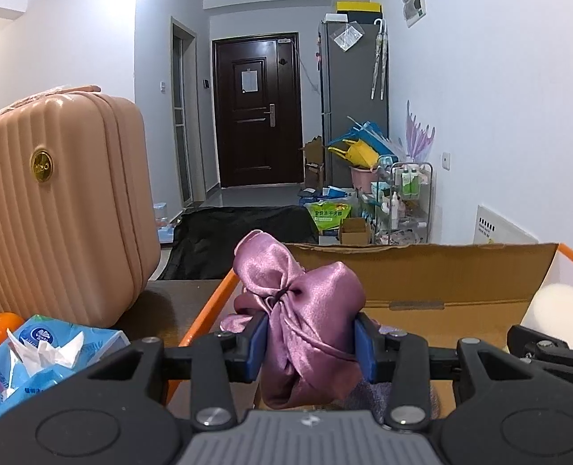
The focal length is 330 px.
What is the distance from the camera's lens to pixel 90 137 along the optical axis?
242 millimetres

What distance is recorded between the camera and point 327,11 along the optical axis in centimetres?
371.3

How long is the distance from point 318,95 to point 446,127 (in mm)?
3040

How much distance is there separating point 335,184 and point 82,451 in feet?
9.59

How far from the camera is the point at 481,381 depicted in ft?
0.22

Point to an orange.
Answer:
[0,330]

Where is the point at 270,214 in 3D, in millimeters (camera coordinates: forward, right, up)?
(1076, -53, 57)

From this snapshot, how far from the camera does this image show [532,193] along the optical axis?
85.6 cm

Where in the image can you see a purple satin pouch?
(302, 319)

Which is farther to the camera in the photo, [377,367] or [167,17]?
[167,17]

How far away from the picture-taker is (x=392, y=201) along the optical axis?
5.975 feet

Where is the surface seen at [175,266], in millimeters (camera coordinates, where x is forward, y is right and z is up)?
(1056, -370, -111)

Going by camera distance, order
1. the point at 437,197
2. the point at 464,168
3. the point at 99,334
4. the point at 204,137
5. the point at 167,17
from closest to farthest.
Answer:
the point at 99,334 < the point at 464,168 < the point at 437,197 < the point at 167,17 < the point at 204,137

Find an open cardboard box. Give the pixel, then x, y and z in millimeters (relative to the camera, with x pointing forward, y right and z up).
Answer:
[447, 270], at (300, 158, -37)

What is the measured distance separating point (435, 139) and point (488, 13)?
84.4 centimetres

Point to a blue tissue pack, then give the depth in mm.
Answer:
[42, 359], 167 mm

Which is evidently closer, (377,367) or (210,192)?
(377,367)

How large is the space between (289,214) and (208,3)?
158.96 inches

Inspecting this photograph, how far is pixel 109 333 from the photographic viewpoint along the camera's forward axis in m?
0.21

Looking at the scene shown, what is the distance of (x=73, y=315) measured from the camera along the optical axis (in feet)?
0.90

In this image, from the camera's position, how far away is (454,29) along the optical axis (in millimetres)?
1218

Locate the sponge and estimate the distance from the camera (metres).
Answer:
(570, 319), 0.128 metres

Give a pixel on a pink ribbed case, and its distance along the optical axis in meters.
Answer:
[47, 204], 0.237 meters
